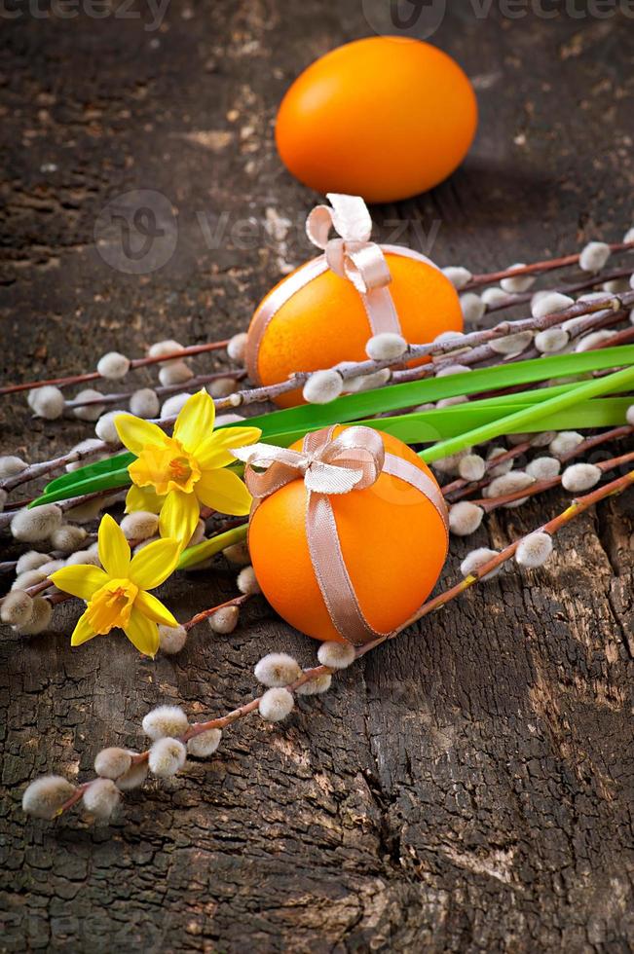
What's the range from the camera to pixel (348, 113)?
43.2cm.
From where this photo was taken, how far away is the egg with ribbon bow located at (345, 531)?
31.8cm.
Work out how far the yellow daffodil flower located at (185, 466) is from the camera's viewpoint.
33.3cm.
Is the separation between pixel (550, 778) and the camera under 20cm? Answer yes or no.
No.
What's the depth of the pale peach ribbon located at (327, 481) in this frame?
31.7cm.
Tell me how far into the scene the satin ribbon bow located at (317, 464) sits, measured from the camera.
32.1cm.
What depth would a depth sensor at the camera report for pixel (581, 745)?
32.5cm.
